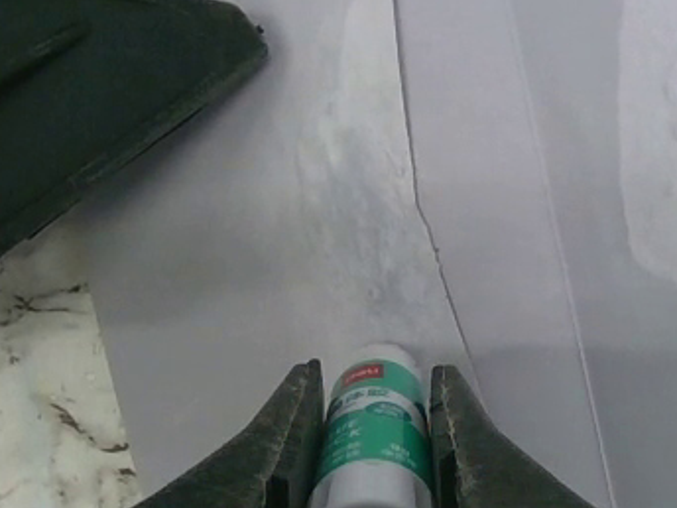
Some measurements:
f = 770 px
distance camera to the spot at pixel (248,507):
8.3 centimeters
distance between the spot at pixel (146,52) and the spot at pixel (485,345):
9.3 centimeters
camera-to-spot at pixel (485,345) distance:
16.9 centimeters
